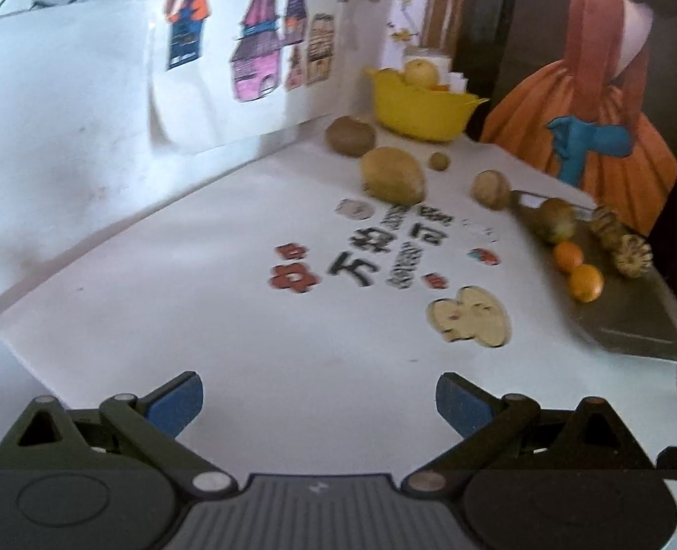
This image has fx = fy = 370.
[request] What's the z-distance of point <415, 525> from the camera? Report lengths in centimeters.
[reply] 4.7 cm
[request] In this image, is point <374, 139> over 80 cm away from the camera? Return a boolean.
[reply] false
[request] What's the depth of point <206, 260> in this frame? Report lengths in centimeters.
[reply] 23.9 cm
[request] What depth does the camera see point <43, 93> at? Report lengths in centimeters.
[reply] 14.3 cm
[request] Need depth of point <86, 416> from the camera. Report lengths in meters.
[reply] 0.075 m
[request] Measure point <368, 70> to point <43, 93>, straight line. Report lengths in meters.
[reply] 0.548 m
